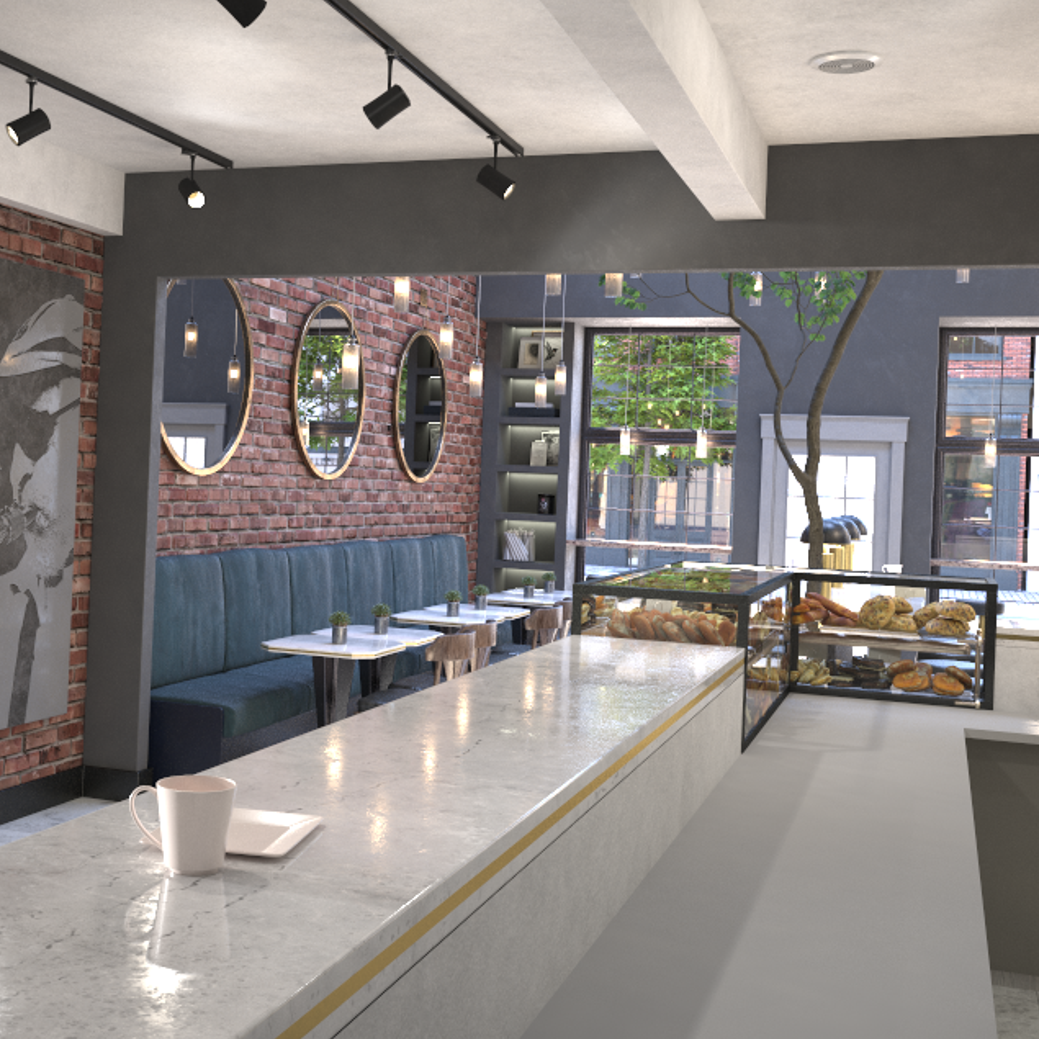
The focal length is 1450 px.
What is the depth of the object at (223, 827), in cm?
171.4
